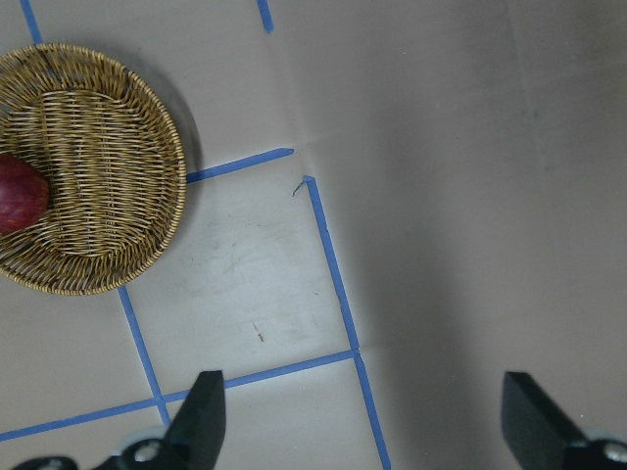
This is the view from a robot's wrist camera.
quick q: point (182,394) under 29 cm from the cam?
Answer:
No.
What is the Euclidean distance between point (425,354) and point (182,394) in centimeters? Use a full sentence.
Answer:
The distance of point (425,354) from point (182,394) is about 27.8 cm.
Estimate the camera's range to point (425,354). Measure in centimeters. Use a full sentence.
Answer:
From the lens, point (425,354) is about 50.4 cm away.
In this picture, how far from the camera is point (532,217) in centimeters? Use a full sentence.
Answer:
Point (532,217) has a depth from the camera of 48.2 cm.
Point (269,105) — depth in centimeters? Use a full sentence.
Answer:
The scene depth at point (269,105) is 47.2 cm.
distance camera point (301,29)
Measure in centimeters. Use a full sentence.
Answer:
In this image, the depth of point (301,29) is roughly 46.2 cm.
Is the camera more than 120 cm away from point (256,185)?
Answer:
No.
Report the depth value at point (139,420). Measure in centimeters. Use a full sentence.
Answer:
In camera coordinates, point (139,420) has a depth of 52.1 cm.
